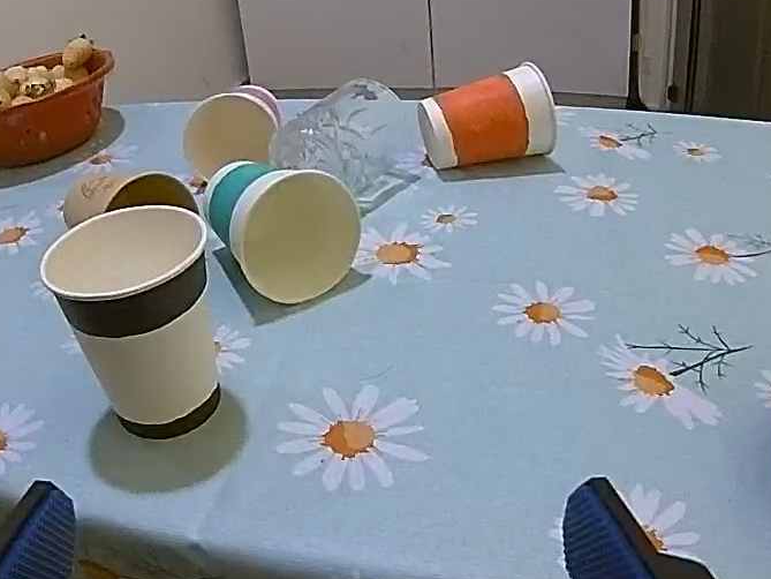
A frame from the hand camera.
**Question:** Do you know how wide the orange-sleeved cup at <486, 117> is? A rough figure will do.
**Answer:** 64mm

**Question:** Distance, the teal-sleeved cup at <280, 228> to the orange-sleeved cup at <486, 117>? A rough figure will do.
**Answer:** 201mm

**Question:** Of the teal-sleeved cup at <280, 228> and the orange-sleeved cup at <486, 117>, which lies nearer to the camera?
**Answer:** The teal-sleeved cup

